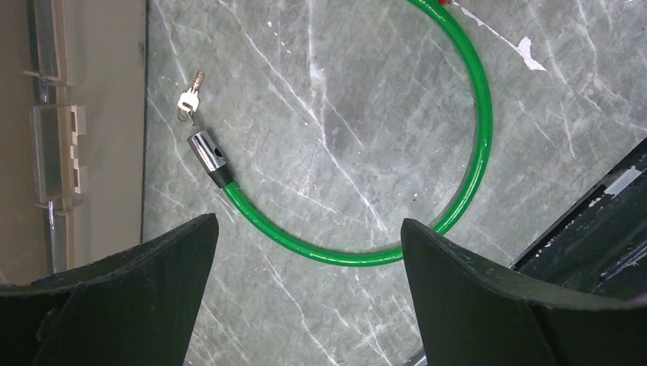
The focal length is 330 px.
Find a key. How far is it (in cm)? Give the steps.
Location: (189, 102)
Edge pixels: (185, 111), (201, 71)
Apparent span = sqrt((201 - 185)^2 + (111 - 71)^2) = 43 px
Real span: about 4.2 cm
Distance from the camera = focal length * real span / apparent span = 330 * 4.2 / 43 = 32.2 cm
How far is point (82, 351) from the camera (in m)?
0.067
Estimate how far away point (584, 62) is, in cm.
26.8
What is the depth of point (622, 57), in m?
0.262
